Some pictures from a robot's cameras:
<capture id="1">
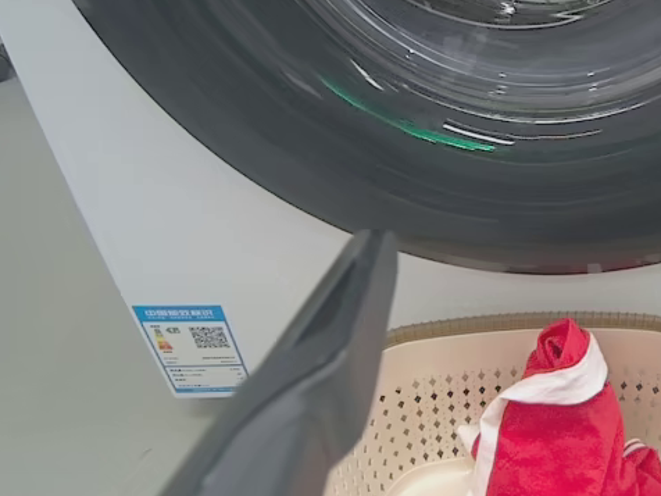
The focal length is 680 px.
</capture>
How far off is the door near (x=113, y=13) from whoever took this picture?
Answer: 375 mm
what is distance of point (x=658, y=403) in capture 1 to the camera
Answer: 467 mm
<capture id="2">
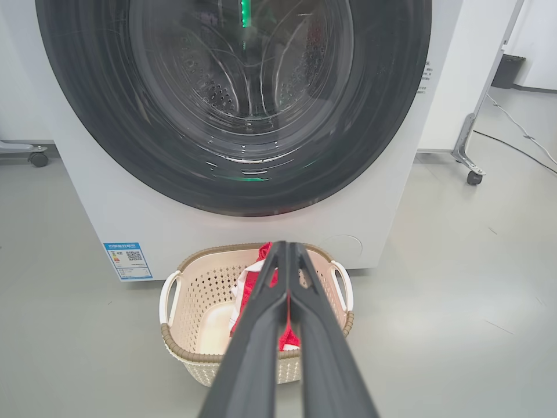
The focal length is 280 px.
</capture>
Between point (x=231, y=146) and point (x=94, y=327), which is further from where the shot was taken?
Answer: point (x=94, y=327)
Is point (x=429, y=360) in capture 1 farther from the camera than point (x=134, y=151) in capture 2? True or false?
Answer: true
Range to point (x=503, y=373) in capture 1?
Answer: 503 mm
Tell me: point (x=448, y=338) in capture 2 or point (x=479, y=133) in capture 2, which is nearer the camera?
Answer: point (x=448, y=338) in capture 2
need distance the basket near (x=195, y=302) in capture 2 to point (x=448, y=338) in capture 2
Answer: 513 mm
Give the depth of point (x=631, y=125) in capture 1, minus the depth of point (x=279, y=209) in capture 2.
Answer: -133 mm
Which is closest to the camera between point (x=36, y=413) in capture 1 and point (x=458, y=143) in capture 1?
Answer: point (x=458, y=143) in capture 1
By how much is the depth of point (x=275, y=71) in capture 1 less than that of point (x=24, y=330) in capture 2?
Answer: 153 mm
